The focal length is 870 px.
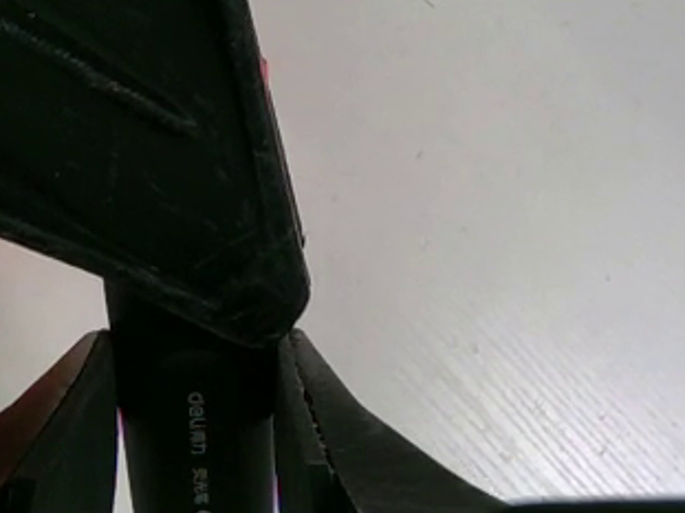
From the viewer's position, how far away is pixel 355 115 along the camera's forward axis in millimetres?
401

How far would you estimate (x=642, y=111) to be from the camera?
414 millimetres

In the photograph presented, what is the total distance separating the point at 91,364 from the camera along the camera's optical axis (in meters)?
0.12

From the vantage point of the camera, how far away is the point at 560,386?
373 mm

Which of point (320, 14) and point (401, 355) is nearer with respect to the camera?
point (401, 355)

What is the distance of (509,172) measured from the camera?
15.73 inches

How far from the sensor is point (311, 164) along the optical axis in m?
0.39

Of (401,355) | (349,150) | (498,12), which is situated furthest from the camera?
(498,12)

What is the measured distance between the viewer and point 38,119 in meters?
0.10

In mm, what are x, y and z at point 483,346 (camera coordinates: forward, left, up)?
(375, -58, -38)

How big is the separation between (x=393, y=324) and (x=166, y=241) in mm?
264

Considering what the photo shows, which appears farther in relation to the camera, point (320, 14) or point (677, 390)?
point (320, 14)

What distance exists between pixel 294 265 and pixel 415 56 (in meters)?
0.30

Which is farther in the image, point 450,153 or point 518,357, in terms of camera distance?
point 450,153

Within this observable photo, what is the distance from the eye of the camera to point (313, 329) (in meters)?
0.37

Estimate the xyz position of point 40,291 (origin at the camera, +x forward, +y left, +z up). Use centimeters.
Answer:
(36.4, 13.0, -1.5)

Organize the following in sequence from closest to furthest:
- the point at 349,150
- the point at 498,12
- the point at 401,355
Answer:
the point at 401,355 < the point at 349,150 < the point at 498,12

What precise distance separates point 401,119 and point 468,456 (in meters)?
0.15

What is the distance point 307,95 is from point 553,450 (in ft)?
0.61

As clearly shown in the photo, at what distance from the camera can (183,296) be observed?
0.388 ft

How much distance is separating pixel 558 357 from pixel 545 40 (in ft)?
0.49

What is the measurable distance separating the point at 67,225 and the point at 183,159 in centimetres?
1.7

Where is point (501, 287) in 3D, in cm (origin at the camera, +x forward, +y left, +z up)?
(38.3, -6.6, -1.3)
